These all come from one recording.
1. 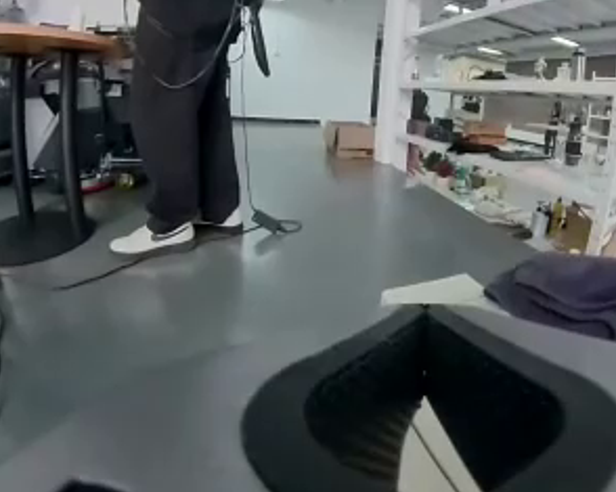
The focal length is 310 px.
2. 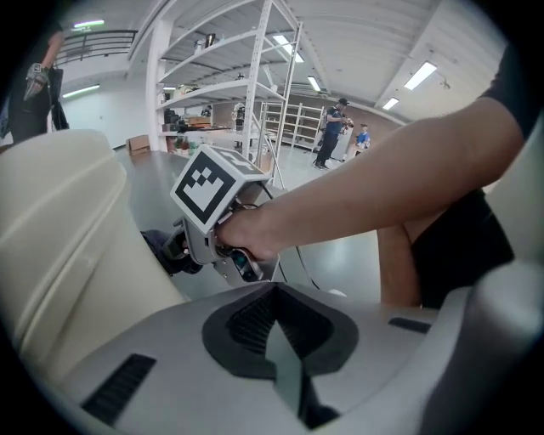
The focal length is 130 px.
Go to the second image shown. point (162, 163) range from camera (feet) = 3.6
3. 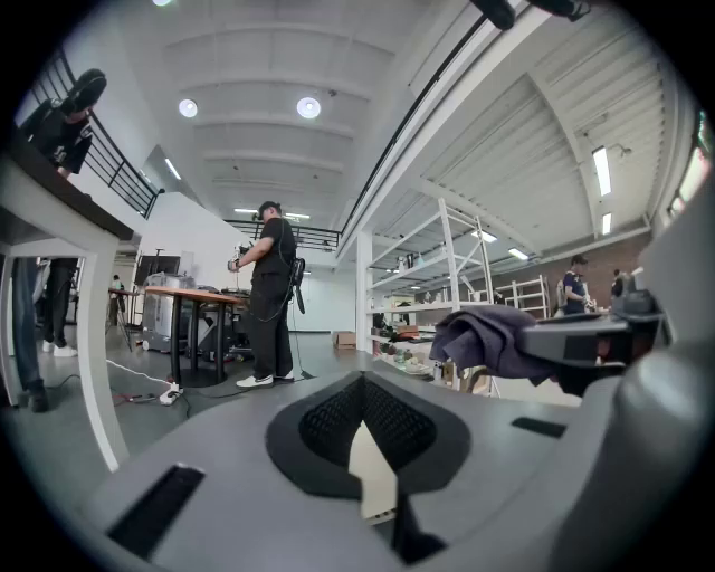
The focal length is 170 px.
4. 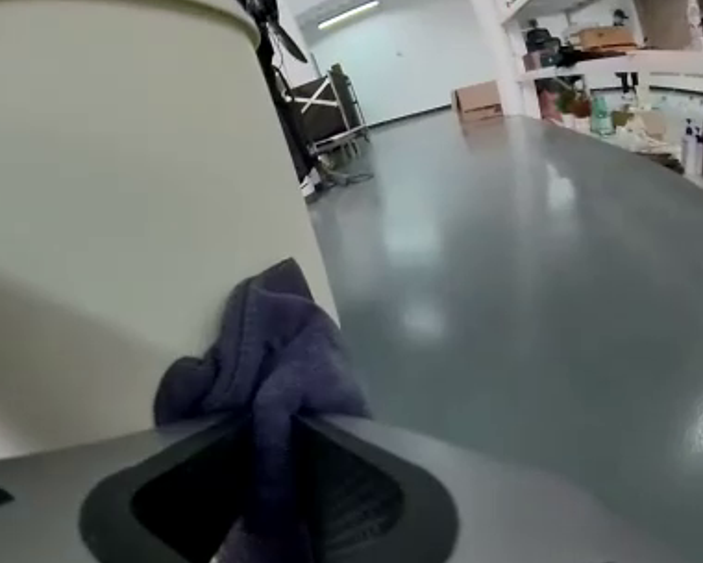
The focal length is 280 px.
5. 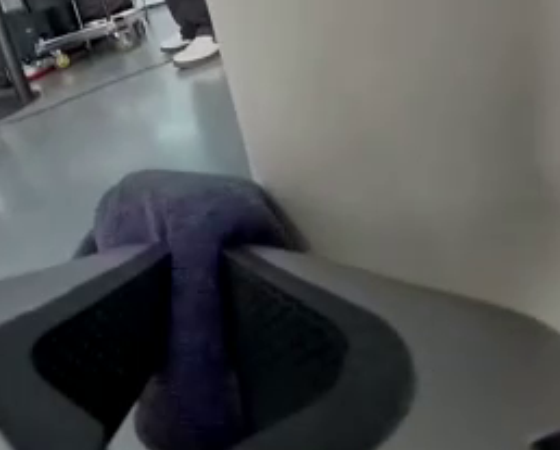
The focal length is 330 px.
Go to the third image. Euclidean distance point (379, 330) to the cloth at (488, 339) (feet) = 8.4
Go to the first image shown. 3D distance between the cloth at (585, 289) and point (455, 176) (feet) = 7.6
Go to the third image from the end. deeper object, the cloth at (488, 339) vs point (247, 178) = point (247, 178)
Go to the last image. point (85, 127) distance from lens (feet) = 2.6
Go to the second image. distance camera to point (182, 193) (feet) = 0.4
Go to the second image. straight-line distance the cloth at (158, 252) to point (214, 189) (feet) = 0.6
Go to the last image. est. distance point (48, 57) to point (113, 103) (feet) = 4.1
